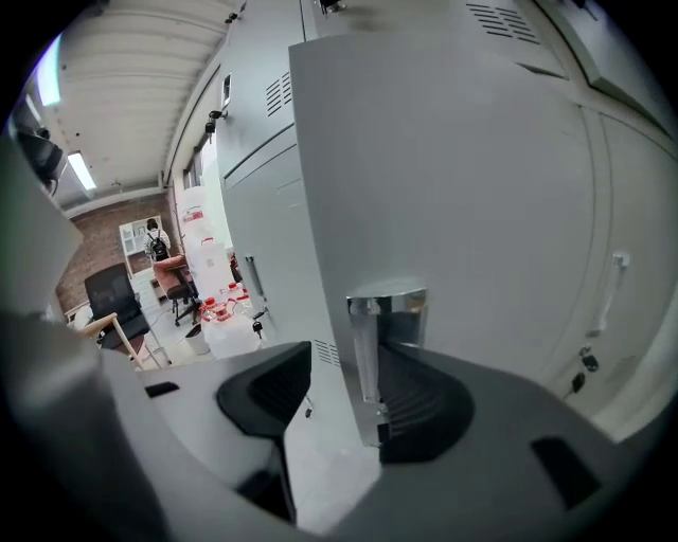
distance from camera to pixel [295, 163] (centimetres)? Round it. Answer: 19 cm
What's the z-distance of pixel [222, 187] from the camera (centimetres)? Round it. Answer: 29 cm
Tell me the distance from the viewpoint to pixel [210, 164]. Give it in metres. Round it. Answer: 1.87 m
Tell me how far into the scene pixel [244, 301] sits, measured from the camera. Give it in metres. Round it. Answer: 0.89 m
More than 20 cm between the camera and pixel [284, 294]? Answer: yes
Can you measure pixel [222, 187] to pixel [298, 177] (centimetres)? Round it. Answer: 24 cm
